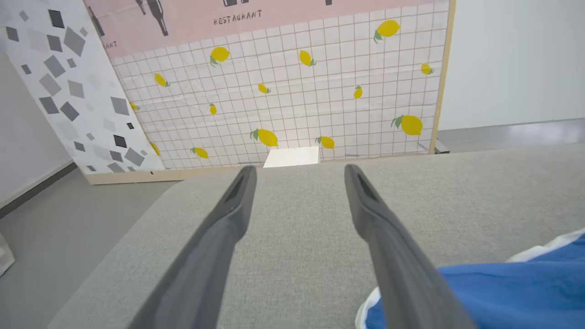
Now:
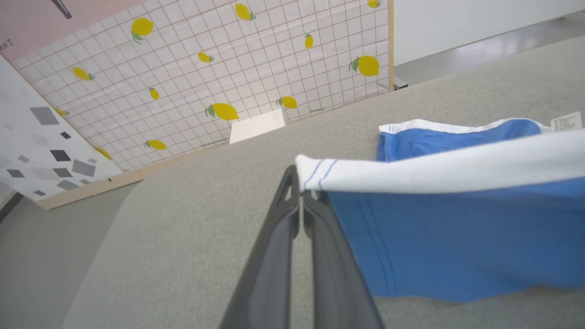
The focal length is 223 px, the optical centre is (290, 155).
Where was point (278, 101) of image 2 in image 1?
[317, 139]
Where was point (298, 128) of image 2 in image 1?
[329, 168]
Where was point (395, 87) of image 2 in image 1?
[435, 151]
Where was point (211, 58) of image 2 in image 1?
[268, 90]
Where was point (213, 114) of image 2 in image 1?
[256, 137]
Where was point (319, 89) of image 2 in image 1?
[359, 136]
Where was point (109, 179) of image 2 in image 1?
[151, 172]
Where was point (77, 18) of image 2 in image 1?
[171, 37]
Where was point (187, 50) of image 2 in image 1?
[250, 80]
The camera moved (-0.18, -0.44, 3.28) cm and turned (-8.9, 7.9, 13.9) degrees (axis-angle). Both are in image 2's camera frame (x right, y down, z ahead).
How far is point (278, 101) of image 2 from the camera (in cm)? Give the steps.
Same point in image 1: (317, 139)
Lens distortion: small
Corrected for the turn = (317, 139) rotated by (8.9, -7.9, -13.9) degrees = (278, 102)
Shift in y = 102 - 101 = 1 px, too small to triangulate
Depth ~ 89.5 cm
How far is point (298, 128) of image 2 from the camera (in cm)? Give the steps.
Same point in image 1: (329, 168)
Lens distortion: small
Corrected for the turn = (329, 168) rotated by (8.9, -7.9, -13.9) degrees = (296, 128)
Shift in x = 296 - 298 = -2 px, too small to triangulate
Depth ~ 39.7 cm
